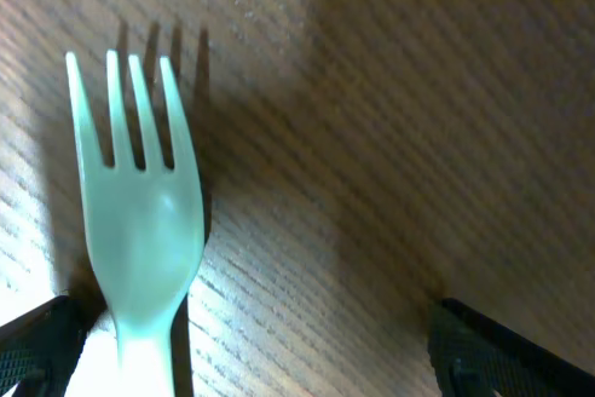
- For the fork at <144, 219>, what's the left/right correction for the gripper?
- left: 0.8 in
